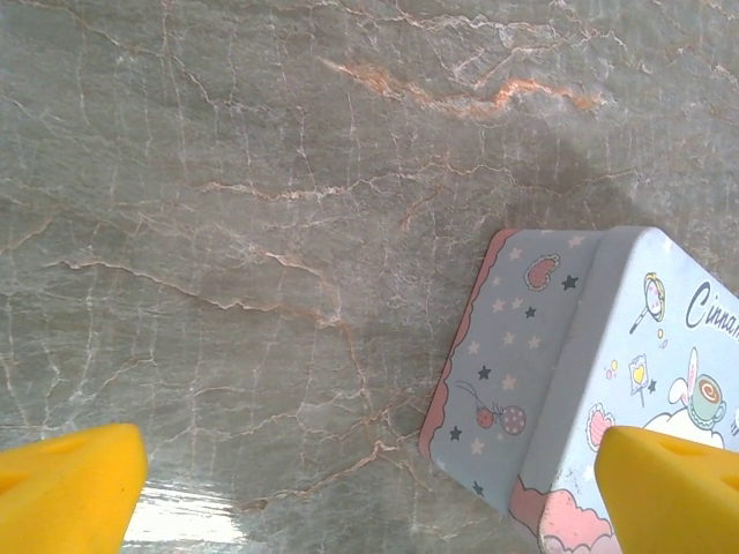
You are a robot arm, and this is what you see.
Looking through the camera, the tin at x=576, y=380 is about 6.4 inches away.
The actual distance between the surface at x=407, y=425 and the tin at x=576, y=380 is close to 3.3 inches.
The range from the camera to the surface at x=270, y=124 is 6.6 inches.
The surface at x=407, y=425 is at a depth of 8.5 inches.
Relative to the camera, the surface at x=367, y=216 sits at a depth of 7.6 inches.
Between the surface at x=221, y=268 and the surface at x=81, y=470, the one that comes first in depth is the surface at x=81, y=470.
